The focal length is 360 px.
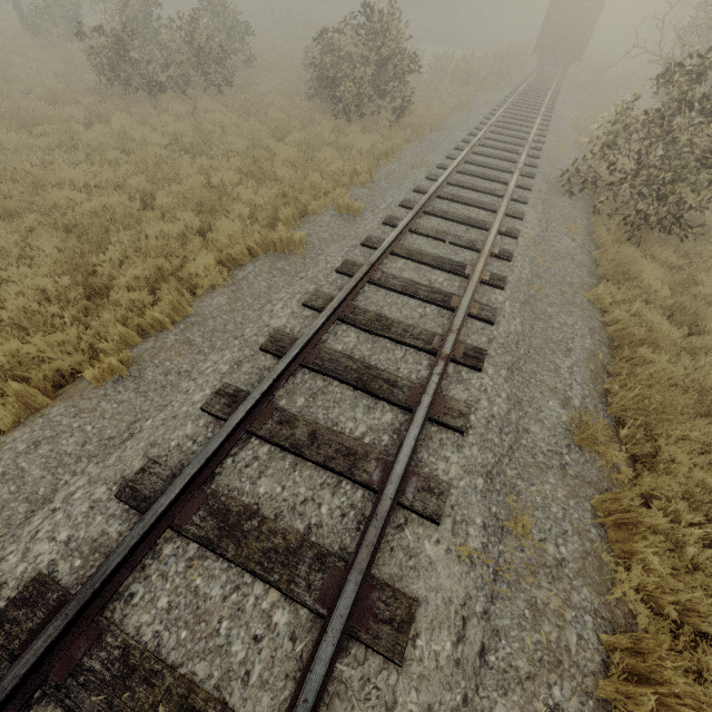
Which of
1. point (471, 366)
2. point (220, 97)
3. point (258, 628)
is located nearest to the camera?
point (258, 628)

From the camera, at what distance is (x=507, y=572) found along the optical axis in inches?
116

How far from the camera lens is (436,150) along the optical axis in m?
11.0

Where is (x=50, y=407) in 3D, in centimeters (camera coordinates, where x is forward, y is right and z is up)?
(375, -322, -54)

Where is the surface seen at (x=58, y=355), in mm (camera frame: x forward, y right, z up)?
(4105, -3432, 6)

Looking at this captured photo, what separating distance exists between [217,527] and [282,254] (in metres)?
4.50

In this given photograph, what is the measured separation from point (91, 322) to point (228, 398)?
9.28ft

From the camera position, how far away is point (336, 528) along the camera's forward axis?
2928mm

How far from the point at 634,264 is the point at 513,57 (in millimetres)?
22711

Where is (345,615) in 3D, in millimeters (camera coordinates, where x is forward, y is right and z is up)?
(2332, -69, -1702)

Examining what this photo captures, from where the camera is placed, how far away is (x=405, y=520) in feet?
9.93

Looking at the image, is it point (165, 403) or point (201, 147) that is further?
point (201, 147)

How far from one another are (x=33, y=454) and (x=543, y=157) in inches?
548

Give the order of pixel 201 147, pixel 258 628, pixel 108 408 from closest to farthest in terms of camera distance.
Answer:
1. pixel 258 628
2. pixel 108 408
3. pixel 201 147

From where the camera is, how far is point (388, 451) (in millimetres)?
3471

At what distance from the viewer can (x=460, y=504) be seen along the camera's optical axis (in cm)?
316

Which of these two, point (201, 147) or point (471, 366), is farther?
point (201, 147)

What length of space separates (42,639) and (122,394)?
2210 millimetres

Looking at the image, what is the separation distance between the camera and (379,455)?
3.36m

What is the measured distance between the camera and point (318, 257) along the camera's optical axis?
19.9ft

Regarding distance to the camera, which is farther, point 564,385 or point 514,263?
point 514,263

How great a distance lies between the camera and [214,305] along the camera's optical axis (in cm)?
497

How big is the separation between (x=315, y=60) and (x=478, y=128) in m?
7.08
